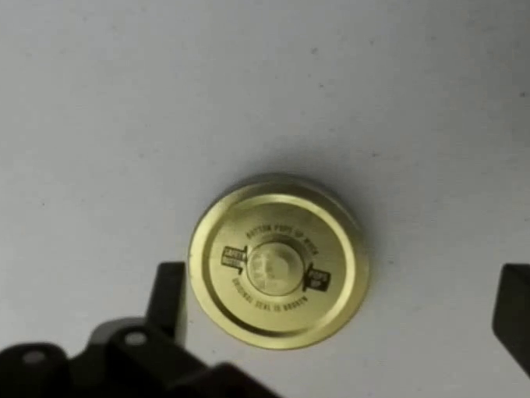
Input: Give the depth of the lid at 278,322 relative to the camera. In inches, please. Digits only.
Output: 8.2
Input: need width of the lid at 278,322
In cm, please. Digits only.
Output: 6.4
